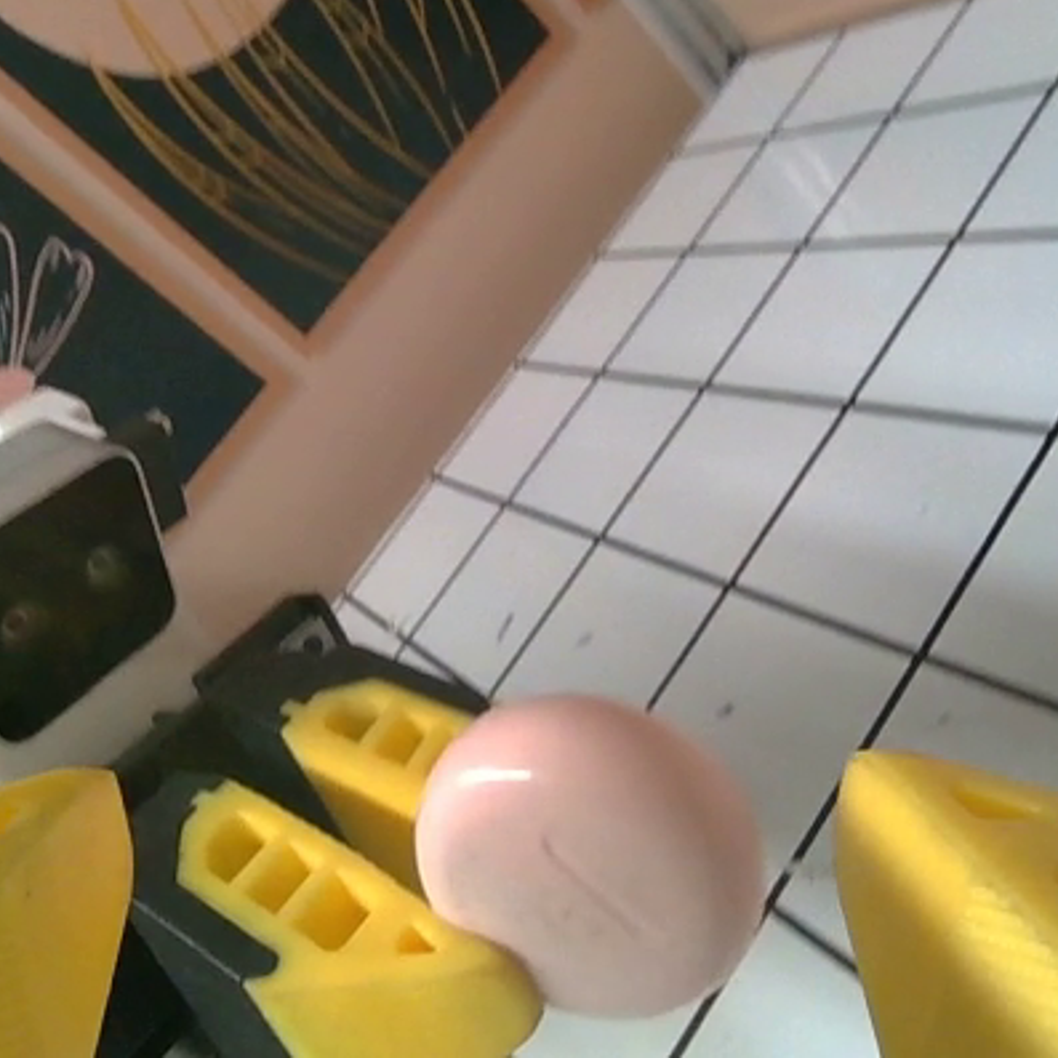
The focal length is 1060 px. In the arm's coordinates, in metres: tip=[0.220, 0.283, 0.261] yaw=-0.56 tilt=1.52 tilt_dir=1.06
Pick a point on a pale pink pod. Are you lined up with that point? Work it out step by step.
Pale pink pod: at (587, 846)
Where the gripper would land if it went straight down: below the picture
Error right in the picture ~ -0.015 m
Error up in the picture ~ 0.027 m
Picture right, in the arm's axes = (cos(yaw), sin(yaw)) = (cos(-0.56), sin(-0.56)) = (0.847, -0.531)
Picture up, in the arm's axes = (-sin(yaw), cos(yaw)) = (0.531, 0.847)
Move = error right * picture right + error up * picture up = -0.015 * (0.847, -0.531) + 0.027 * (0.531, 0.847) = (0.002, 0.031) m
New position = tip + move = (0.220, 0.283) + (0.002, 0.031) = (0.222, 0.314) m
Distance to move = sqrt(0.002**2 + 0.031**2) = 0.031 m
Lined up (within 0.02 m)? 0.031 >= 0.02, so no
